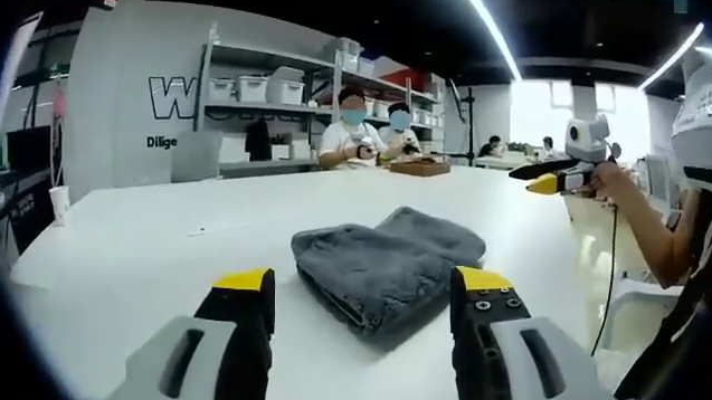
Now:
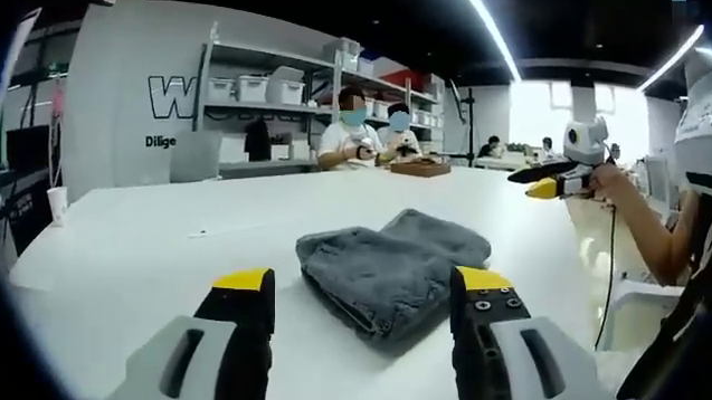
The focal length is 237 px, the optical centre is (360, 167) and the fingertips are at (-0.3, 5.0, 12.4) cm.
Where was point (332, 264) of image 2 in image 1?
[325, 259]
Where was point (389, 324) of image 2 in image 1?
[378, 318]
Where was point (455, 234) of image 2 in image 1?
[448, 231]
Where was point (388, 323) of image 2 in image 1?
[377, 317]
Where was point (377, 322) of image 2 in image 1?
[366, 316]
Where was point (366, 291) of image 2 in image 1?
[356, 285]
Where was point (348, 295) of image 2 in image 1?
[338, 289]
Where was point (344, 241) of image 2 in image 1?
[338, 238]
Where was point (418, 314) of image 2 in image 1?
[408, 309]
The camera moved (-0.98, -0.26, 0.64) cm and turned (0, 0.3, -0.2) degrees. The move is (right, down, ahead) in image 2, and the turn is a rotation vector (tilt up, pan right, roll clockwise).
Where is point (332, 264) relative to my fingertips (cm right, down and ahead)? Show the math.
In image 1: (325, 259)
Lens distortion: small
Corrected for the turn = (325, 259) rotated by (0, -0.3, 0.2) degrees = (323, 259)
Parallax in x = 323 - 332 = -9 px, too small to triangulate
Depth by eye ≈ 24.2 cm
Right of the camera ≈ -3.0 cm
Down from the camera ≈ 10.6 cm
Offset = (right, down, depth) - fingertips = (-3.0, 10.6, 24.2) - (-0.3, 5.0, 12.4) = (-2.7, 5.6, 11.8) cm
If I closed now, would that point be between the fingertips? no
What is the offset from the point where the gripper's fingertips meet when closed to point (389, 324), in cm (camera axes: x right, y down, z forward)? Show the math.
In image 1: (378, 318)
Lens distortion: too large to triangulate
Depth by eye ≈ 15.8 cm
Right of the camera ≈ 2.3 cm
Down from the camera ≈ 12.5 cm
Offset = (right, down, depth) - fingertips = (2.3, 12.5, 15.8) - (-0.3, 5.0, 12.4) = (2.6, 7.5, 3.4) cm
If I closed now, would that point be between the fingertips? no
